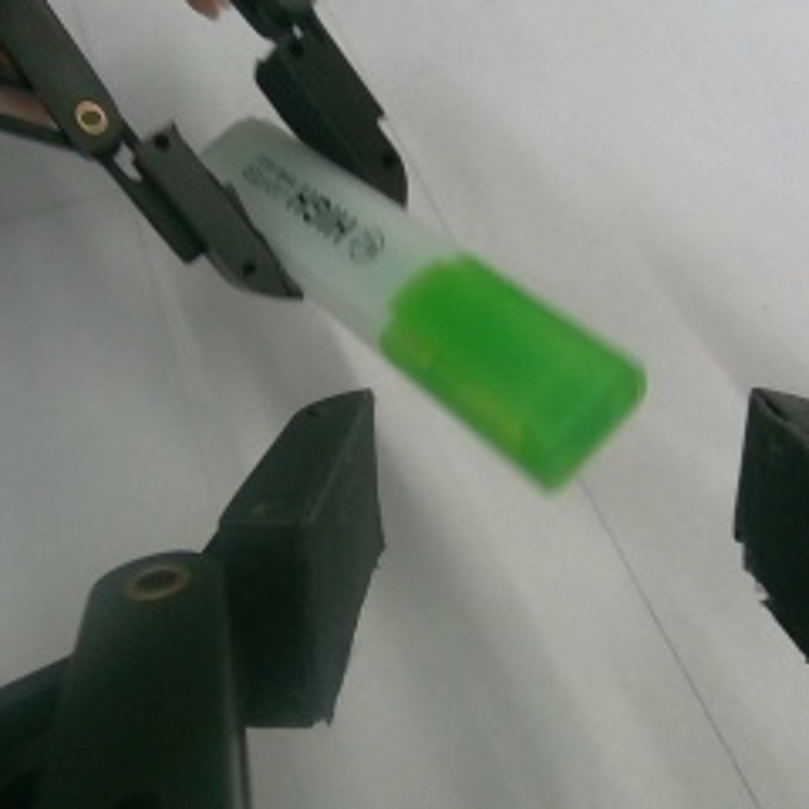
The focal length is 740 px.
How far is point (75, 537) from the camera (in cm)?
18.5
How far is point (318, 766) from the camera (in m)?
0.16
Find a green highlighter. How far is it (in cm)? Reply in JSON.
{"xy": [534, 379], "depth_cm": 11.7}
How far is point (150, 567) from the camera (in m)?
0.07
